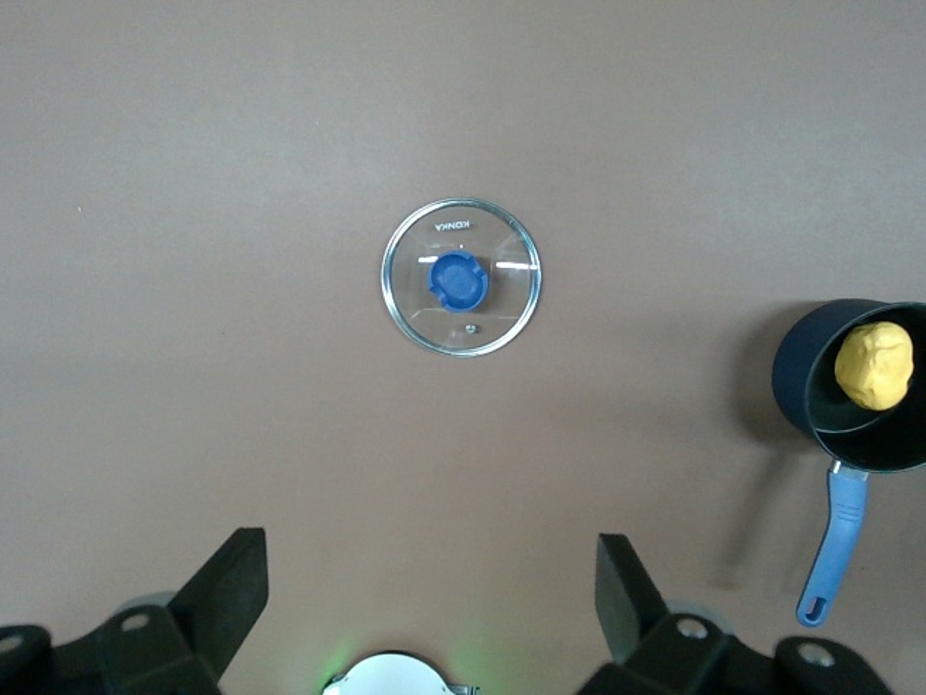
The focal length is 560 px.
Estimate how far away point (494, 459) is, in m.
0.66
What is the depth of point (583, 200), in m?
0.59
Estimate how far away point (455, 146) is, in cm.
58.8
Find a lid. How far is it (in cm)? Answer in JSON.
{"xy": [463, 277], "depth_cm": 56.1}
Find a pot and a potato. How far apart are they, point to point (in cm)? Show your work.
Pot: pixel (805, 368), depth: about 54.5 cm
Potato: pixel (874, 365), depth: about 55.7 cm
Offset across the image: about 7.8 cm
Depth offset = 55.7 - 54.5 = 1.2 cm
Straight-line distance = sqrt(offset across the image^2 + depth offset^2) = sqrt(7.8^2 + 1.2^2) = 7.9 cm
